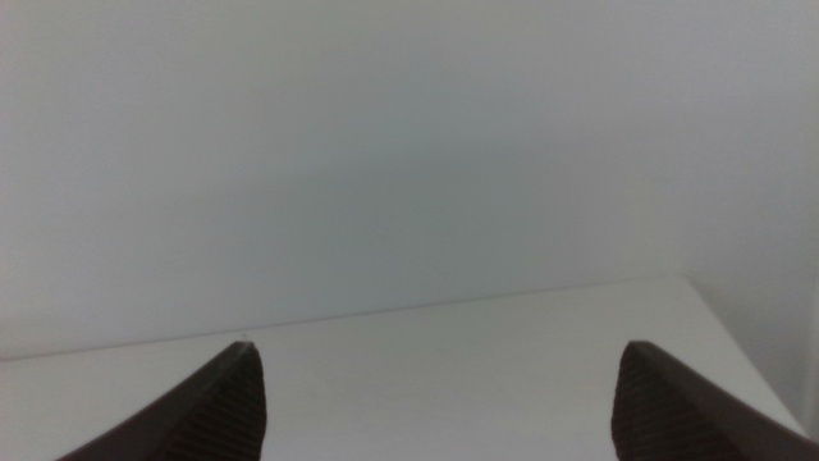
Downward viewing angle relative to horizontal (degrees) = 23
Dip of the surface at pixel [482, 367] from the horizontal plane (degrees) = 0
